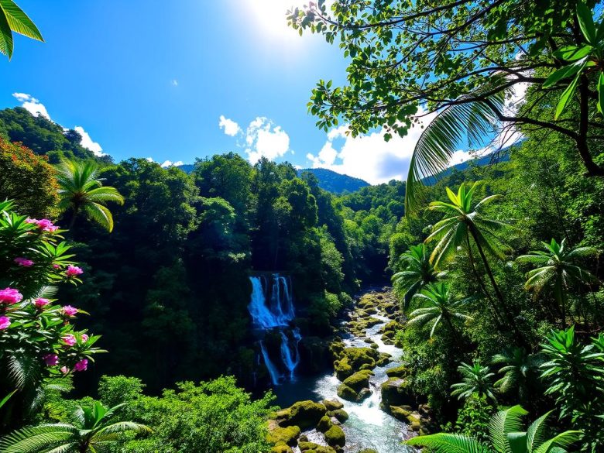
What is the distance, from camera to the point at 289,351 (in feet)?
69.9

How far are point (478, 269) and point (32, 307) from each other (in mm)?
14589

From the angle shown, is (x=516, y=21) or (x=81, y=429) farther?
(x=81, y=429)

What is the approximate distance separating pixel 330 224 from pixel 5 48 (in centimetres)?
4387

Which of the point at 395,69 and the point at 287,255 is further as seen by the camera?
the point at 287,255

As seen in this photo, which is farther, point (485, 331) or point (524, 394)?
point (485, 331)

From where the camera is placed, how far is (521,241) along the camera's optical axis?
45.6 ft

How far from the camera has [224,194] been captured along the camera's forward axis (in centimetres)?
3198

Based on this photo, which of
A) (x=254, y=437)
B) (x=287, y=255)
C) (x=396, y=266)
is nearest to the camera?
(x=254, y=437)

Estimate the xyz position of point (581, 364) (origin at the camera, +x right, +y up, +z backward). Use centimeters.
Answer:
(562, -277, -464)

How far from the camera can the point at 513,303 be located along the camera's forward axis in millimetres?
10907

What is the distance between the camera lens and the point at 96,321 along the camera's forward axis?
1703 centimetres

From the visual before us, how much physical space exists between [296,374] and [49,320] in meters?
19.5

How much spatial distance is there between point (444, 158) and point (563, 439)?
4.10 m

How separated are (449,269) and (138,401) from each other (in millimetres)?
14823

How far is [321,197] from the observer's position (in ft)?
162

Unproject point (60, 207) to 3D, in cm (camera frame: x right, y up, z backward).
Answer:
(-1077, 88, -1351)

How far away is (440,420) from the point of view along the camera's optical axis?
38.5 ft

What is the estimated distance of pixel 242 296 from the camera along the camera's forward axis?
23385 millimetres

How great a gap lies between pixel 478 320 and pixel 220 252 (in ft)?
63.0

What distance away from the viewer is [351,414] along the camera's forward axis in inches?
552

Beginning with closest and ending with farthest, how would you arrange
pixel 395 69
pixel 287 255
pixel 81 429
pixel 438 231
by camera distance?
pixel 395 69 → pixel 81 429 → pixel 438 231 → pixel 287 255

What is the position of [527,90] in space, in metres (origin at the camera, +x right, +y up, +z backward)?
(3.02, 1.81, -3.17)
